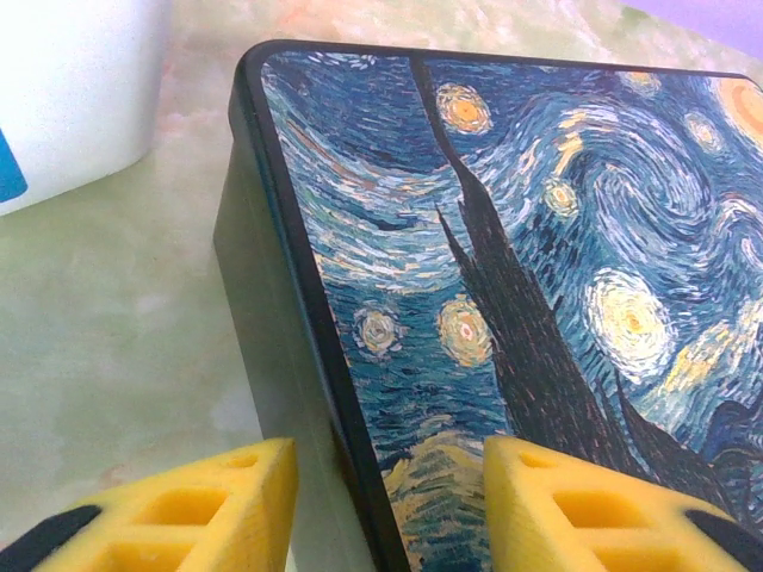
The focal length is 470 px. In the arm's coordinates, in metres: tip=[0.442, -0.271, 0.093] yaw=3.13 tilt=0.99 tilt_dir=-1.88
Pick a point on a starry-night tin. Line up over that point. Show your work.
Starry-night tin: pixel (520, 238)
Spot straight below the gripper: (386, 432)
Error right in the picture: about 0.033 m
Error up in the picture: about 0.049 m
Picture right, in the arm's axes = (cos(yaw), sin(yaw)) = (cos(3.13), sin(3.13)) = (-1.000, 0.012)
Picture up, in the arm's axes = (-sin(yaw), cos(yaw)) = (-0.012, -1.000)
Move = error right * picture right + error up * picture up = 0.033 * (-1.000, 0.012) + 0.049 * (-0.012, -1.000) = (-0.034, -0.049) m
New position = tip + move = (0.442, -0.271) + (-0.034, -0.049) = (0.408, -0.320) m
Distance to move = sqrt((-0.034)^2 + (-0.049)^2) = 0.060 m
Lined up already (within 0.02 m)? 0.060 >= 0.02, so no
